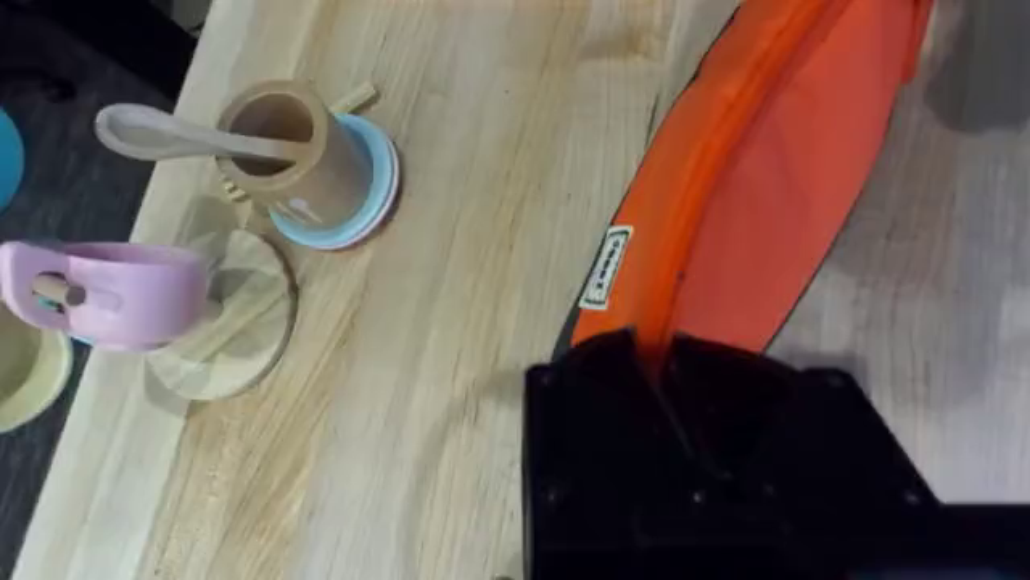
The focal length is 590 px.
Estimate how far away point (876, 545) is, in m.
0.089
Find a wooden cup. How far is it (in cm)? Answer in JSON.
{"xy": [313, 190], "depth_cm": 28.6}
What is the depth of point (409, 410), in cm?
30.4
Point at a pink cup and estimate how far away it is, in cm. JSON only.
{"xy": [140, 281], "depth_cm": 22.9}
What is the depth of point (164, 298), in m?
0.238
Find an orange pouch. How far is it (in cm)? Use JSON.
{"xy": [728, 137], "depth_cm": 16.1}
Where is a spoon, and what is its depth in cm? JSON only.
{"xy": [140, 131], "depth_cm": 25.2}
